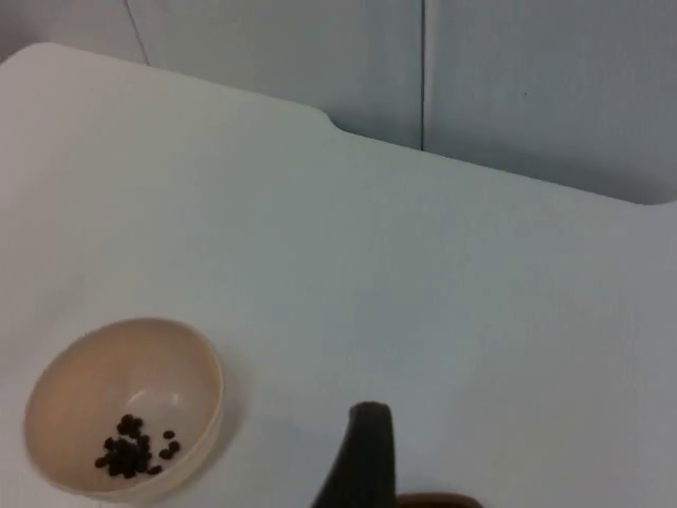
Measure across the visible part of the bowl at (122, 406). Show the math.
Actual size ≈ 14.5 cm
Edge pixels: (30, 397), (220, 421)
Size in the image = √((220 - 30)² + (421 - 397)²) = 192 px
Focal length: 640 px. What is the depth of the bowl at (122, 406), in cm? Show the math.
Distance from the camera = focal length × actual size / size in the image = 640 × 14.5 / 192 = 48.3 cm
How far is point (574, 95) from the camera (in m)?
0.625
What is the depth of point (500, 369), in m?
0.535
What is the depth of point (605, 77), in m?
0.598
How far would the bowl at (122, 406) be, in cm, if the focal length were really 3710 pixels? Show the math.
Distance from the camera = focal length × actual size / size in the image = 3710 × 14.5 / 192 = 280.2 cm
